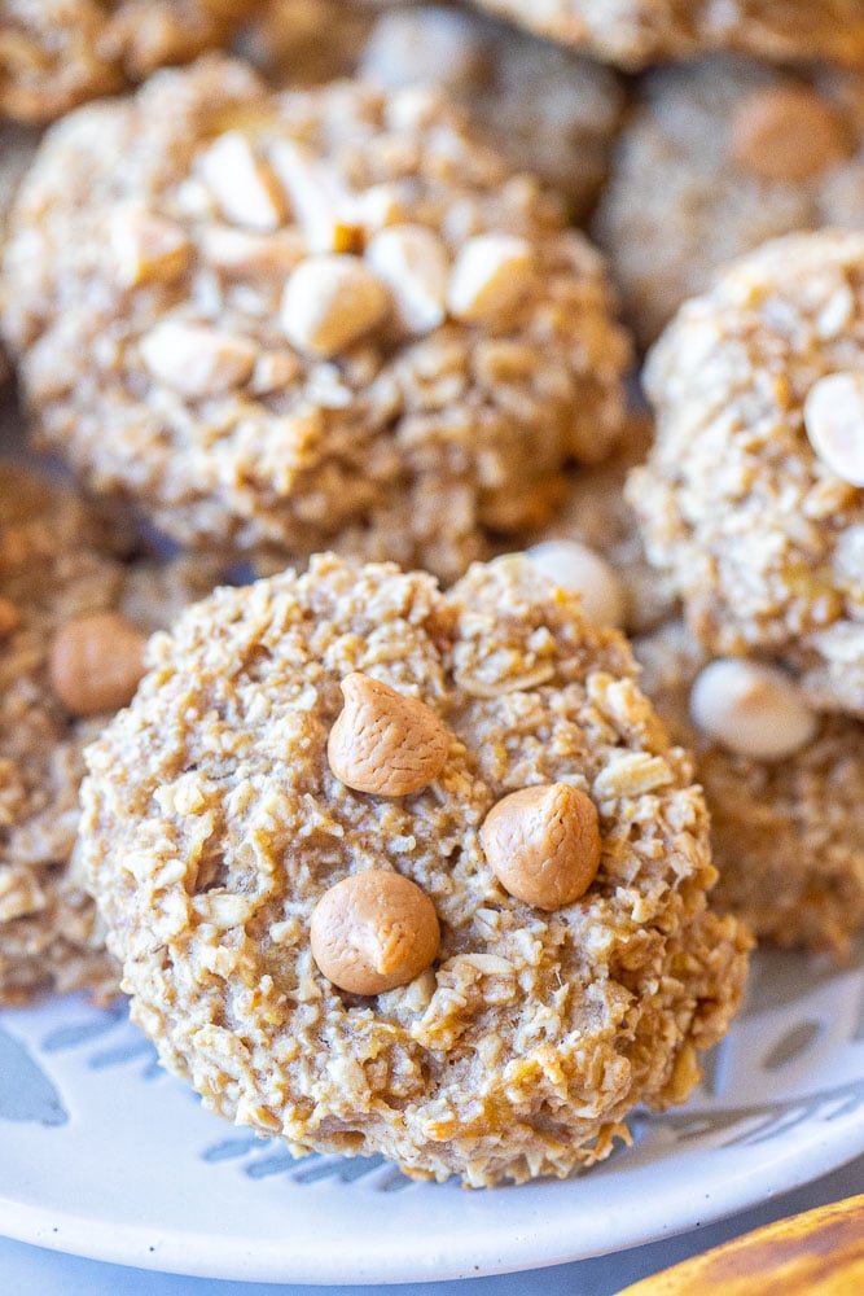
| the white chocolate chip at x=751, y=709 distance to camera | 19.0 centimetres |
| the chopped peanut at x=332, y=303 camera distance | 19.1 centimetres |
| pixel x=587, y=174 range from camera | 23.3 centimetres |
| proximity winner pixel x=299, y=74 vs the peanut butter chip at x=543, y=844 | The peanut butter chip at x=543, y=844 |
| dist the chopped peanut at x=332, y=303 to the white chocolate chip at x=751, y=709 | 5.7 centimetres |
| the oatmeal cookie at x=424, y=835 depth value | 16.8 centimetres |
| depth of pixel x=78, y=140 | 21.0 centimetres |
